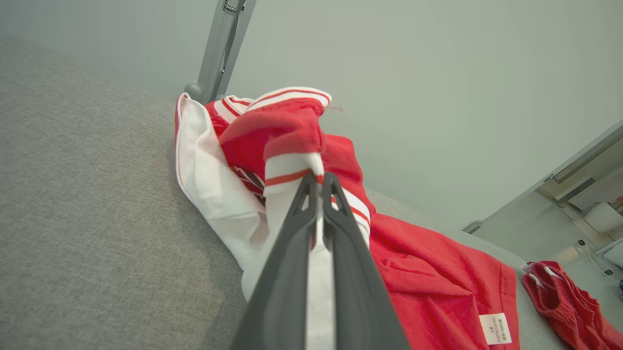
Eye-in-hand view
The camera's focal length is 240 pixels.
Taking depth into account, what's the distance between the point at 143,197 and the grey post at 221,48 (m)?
Somewhere around 0.426 metres.
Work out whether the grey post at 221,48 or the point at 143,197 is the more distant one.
It's the grey post at 221,48.
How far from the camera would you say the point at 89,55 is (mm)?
Its depth is about 491 millimetres.
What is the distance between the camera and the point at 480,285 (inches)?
Looks like 9.2 inches.
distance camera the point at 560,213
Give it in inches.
Estimated at 115.7 inches.
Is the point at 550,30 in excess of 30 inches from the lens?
nope
